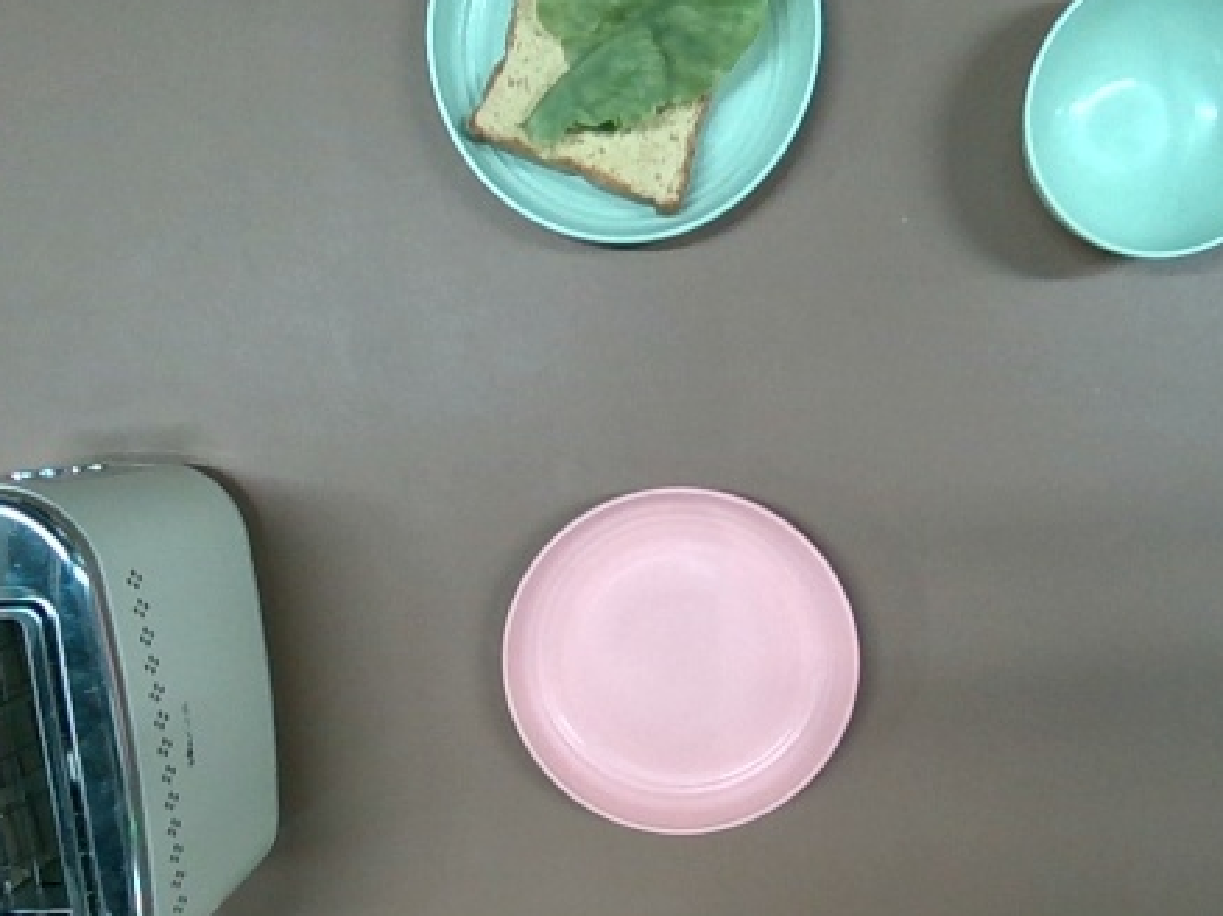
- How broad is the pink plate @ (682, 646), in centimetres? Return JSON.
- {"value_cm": 20.0}
